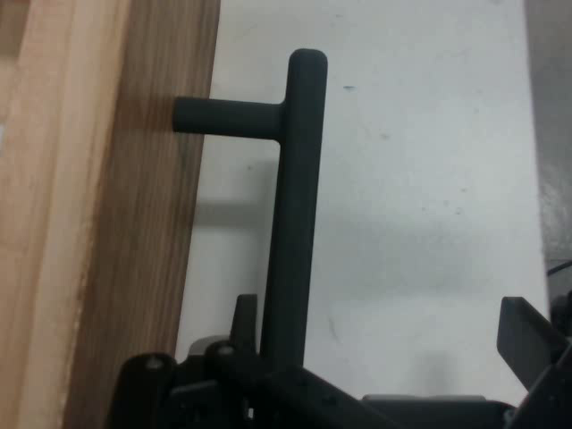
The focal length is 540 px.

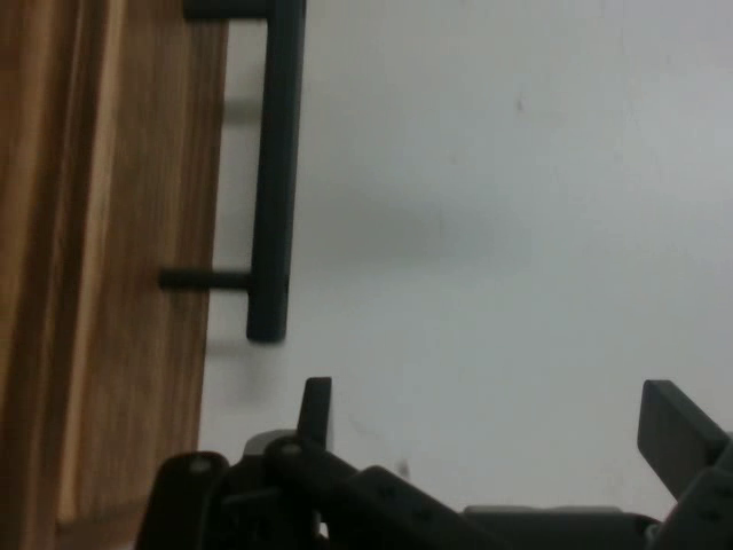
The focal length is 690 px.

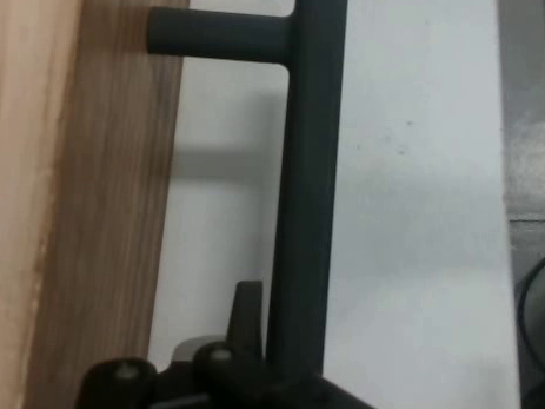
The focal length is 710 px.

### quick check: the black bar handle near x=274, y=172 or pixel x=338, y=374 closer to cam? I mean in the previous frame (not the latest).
In the depth comparison of the black bar handle near x=274, y=172 and pixel x=338, y=374, the closer one is the black bar handle near x=274, y=172.

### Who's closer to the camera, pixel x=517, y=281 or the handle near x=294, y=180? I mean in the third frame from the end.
Measured from the camera, the closer of pixel x=517, y=281 and the handle near x=294, y=180 is the handle near x=294, y=180.

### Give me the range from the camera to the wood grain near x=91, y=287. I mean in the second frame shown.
The wood grain near x=91, y=287 has a depth from the camera of 244 millimeters.

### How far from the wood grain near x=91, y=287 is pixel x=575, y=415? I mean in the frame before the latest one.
Pixel x=575, y=415 and the wood grain near x=91, y=287 sit about 228 millimeters from each other.

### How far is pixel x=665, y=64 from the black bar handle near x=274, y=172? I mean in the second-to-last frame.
Taking depth into account, pixel x=665, y=64 and the black bar handle near x=274, y=172 are 211 millimeters apart.

